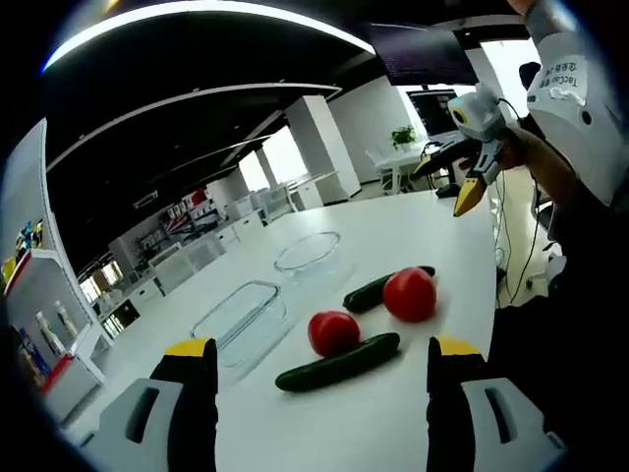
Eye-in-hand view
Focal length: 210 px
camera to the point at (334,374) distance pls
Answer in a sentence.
The point at (334,374) sits about 21.1 cm away.
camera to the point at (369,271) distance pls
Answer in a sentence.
The point at (369,271) sits about 42.0 cm away.
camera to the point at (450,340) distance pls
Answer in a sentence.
The point at (450,340) sits about 8.4 cm away.
